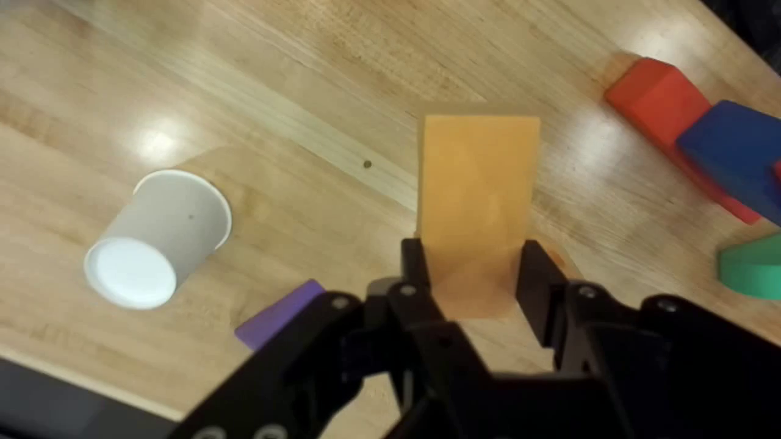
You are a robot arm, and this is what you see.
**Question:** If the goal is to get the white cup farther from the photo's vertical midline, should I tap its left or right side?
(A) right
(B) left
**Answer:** (A)

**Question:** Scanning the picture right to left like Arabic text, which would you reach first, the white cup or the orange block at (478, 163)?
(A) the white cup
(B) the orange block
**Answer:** (B)

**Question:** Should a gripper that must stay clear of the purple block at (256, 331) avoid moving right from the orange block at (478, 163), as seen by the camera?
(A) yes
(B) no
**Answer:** (B)

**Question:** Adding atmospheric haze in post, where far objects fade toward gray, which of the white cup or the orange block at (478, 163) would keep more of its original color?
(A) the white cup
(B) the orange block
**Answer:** (B)

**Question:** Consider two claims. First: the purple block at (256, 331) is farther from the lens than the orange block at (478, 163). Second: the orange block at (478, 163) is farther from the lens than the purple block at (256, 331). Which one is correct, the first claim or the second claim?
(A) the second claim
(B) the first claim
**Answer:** (B)

